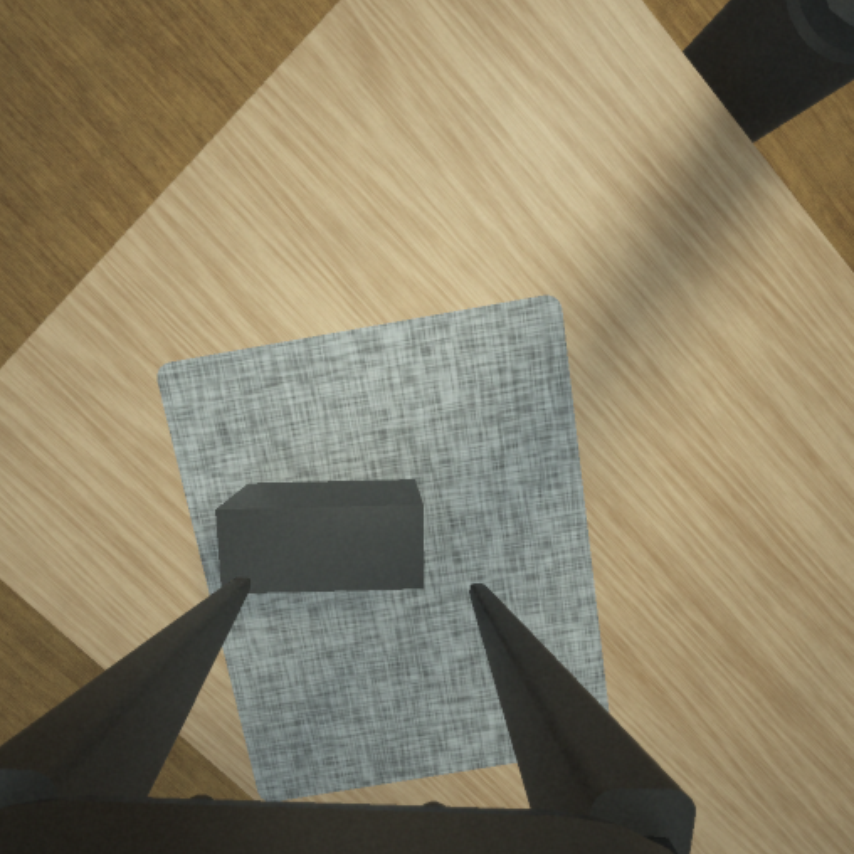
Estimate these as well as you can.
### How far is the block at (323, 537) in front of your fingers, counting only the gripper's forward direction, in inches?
approximately 2.3in

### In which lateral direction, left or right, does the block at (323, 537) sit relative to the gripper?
left

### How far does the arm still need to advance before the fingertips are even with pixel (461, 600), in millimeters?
approximately 110mm

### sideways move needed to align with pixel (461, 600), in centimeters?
right by 6.3cm

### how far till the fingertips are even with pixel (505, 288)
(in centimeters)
approximately 11.2cm

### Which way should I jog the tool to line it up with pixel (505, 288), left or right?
right

